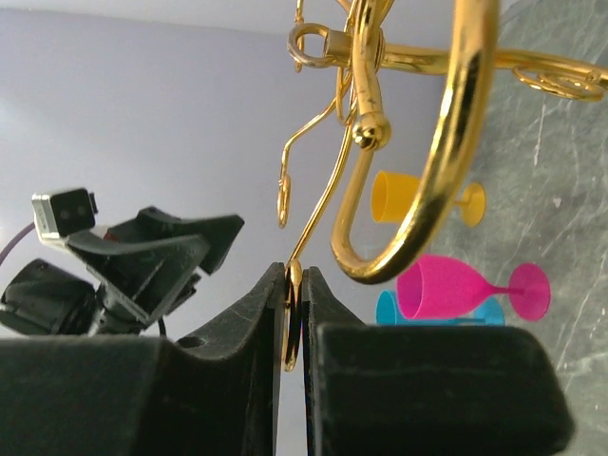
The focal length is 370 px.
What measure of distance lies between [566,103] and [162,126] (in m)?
0.654

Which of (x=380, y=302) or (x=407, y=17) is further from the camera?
(x=407, y=17)

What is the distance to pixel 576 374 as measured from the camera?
40.6 centimetres

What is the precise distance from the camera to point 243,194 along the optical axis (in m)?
0.746

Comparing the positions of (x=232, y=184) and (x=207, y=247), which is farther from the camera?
(x=232, y=184)

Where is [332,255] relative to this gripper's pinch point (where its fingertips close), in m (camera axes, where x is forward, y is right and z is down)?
(0.626, 0.046, 0.045)

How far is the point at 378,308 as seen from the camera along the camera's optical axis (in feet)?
1.860

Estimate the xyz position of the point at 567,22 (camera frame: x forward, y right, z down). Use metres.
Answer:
(0.451, 0.313, -0.248)

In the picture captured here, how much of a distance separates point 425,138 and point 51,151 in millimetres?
736

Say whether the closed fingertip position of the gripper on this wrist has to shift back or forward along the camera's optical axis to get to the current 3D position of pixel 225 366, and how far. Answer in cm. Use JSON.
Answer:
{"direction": "back", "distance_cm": 11.7}

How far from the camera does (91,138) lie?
70.5 centimetres

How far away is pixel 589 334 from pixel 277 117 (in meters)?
0.601

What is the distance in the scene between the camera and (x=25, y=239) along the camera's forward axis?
721 mm

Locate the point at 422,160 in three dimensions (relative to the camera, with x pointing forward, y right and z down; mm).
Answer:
(783, 233, -137)

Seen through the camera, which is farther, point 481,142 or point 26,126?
point 26,126

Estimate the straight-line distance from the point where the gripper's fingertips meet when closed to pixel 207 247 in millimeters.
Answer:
172

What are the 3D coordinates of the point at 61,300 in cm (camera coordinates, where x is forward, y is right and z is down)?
(35.5, -24.0, 7.2)

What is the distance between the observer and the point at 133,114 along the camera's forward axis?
70.9 cm

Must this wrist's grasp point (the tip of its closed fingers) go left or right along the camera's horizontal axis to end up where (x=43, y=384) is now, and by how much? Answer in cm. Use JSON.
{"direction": "left", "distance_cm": 1.9}

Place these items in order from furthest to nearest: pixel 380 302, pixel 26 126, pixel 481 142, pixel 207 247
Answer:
pixel 26 126 > pixel 481 142 > pixel 380 302 > pixel 207 247

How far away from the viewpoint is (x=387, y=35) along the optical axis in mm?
712

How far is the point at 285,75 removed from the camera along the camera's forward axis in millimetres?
735

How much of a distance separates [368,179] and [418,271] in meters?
0.330

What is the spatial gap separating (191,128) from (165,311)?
0.497 meters

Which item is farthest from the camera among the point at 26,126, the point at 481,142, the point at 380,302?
the point at 26,126

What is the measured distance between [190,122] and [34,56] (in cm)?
30.2

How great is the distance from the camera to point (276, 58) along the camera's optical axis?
73.0 cm
